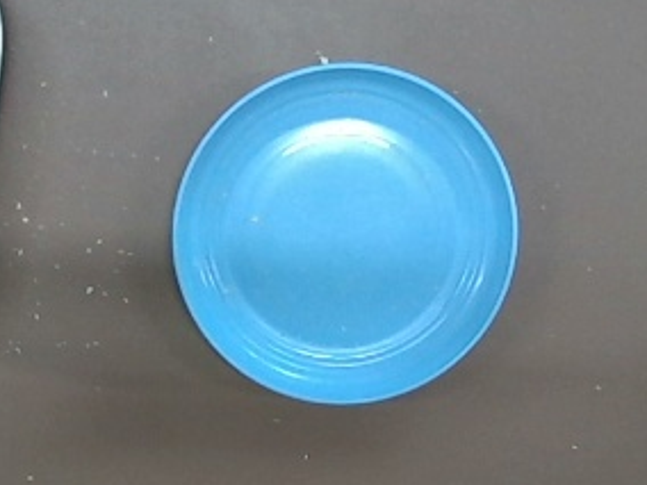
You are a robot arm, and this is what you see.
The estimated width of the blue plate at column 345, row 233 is 19.8 centimetres.
